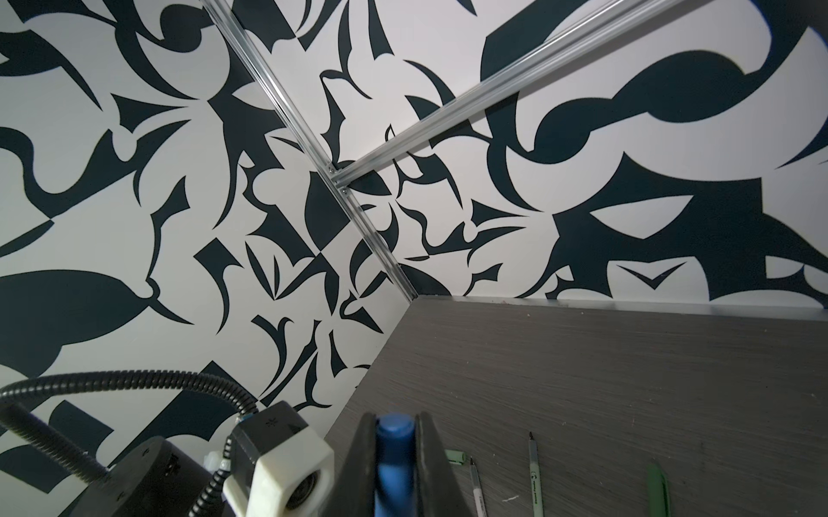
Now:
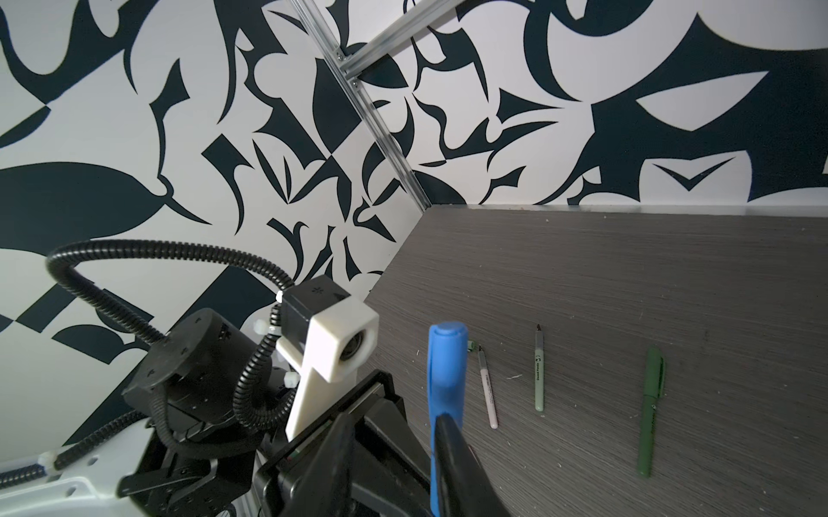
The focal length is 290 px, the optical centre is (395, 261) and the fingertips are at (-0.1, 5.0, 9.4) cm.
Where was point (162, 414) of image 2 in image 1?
out of view
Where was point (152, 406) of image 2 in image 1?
out of view
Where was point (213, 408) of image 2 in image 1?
out of view
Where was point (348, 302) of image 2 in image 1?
[302, 436]
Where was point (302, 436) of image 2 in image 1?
out of view
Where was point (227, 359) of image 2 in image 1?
[172, 499]
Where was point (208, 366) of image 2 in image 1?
[148, 512]
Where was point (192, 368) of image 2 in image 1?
[129, 515]
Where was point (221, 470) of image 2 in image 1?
out of view
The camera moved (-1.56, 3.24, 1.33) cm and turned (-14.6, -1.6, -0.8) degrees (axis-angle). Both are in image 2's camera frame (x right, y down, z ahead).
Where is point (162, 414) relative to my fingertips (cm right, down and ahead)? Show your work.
Match in image 1: out of view, so can't triangulate
Depth by eye ≈ 19.2 cm
Right of the camera ≈ -15.4 cm
Down from the camera ≈ 9.5 cm
Offset = (right, down, depth) - fingertips = (-15.4, 9.5, 19.2) - (-0.1, 5.0, 9.4) = (-15.3, 4.5, 9.8) cm
If I closed now, would that point be between the fingertips? no
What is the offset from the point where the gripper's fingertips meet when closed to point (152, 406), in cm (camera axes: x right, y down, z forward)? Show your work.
Match in image 1: out of view, so can't triangulate
Depth by eye ≈ 18.8 cm
Right of the camera ≈ -15.7 cm
Down from the camera ≈ 8.8 cm
Offset = (right, down, depth) - fingertips = (-15.7, 8.8, 18.8) - (-0.1, 5.0, 9.4) = (-15.6, 3.8, 9.4) cm
If I closed now, would that point be between the fingertips? no
